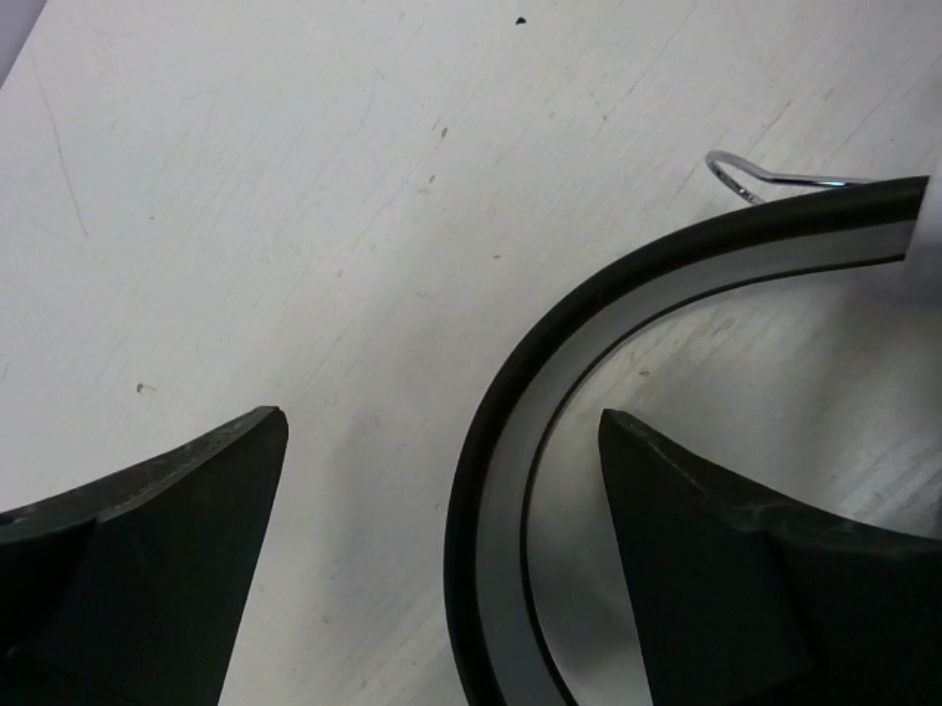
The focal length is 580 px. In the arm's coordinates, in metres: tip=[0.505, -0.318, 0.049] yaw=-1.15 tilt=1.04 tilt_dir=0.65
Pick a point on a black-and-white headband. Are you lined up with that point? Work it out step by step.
Black-and-white headband: at (493, 486)
Where the gripper would land if it went straight down: (473, 423)
Error right in the image ≈ 0.011 m
Error up in the image ≈ -0.016 m
Image right, in the arm's axes = (cos(yaw), sin(yaw)) = (cos(-1.15), sin(-1.15)) = (0.408, -0.913)
Image up, in the arm's axes = (-sin(yaw), cos(yaw)) = (0.913, 0.408)
Move = error right × image right + error up × image up = 0.011 × (0.408, -0.913) + (-0.016) × (0.913, 0.408) = (-0.010, -0.017) m
New position = tip + move = (0.505, -0.318) + (-0.010, -0.017) = (0.495, -0.335) m
Distance to move = √((-0.010)² + (-0.017)²) = 0.01972 m
Lined up (within 0.02 m)? 0.01972 < 0.02, so yes
